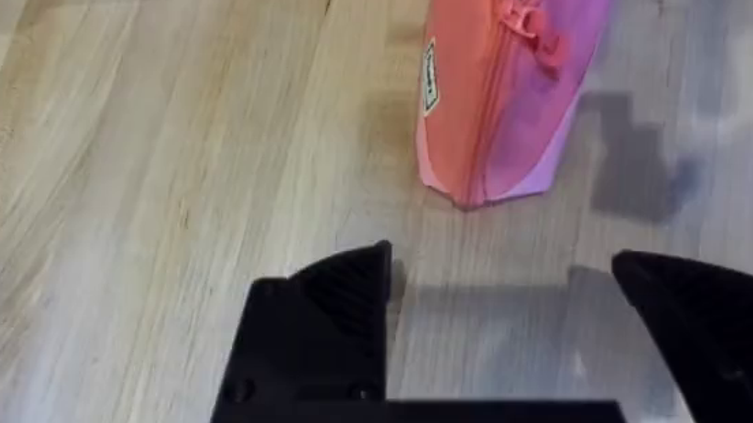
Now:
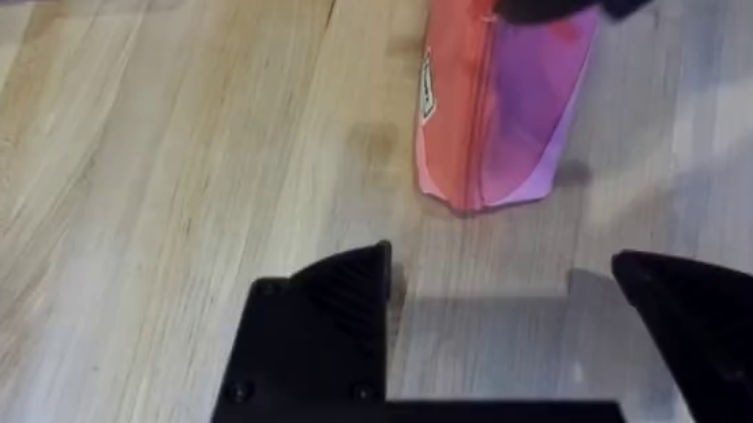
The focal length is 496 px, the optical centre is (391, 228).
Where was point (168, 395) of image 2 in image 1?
[167, 386]
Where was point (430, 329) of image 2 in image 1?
[430, 321]
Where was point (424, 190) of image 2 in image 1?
[426, 182]
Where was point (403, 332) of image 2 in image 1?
[402, 323]
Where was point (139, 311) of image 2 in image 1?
[138, 303]
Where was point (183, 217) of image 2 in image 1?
[181, 208]
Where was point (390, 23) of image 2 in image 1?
[390, 11]
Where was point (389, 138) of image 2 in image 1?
[389, 127]
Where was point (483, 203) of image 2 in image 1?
[486, 198]
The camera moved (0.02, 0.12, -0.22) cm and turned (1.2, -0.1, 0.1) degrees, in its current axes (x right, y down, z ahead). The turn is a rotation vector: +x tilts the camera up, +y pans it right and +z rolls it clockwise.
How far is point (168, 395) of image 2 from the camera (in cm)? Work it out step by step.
Same point in image 1: (167, 386)
Lens distortion: small
Corrected for the turn = (167, 386) rotated by (-1.2, 0.1, -0.1) degrees = (167, 398)
Shift in y = 398 - 395 = 3 px, too small to triangulate
Depth by eye ≈ 29.6 cm
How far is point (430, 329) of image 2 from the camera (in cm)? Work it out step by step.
Same point in image 1: (430, 321)
Lens distortion: small
Corrected for the turn = (430, 321) rotated by (-1.2, 0.1, -0.1) degrees = (431, 332)
Shift in y = 332 - 329 = 3 px, too small to triangulate
Depth by eye ≈ 28.6 cm
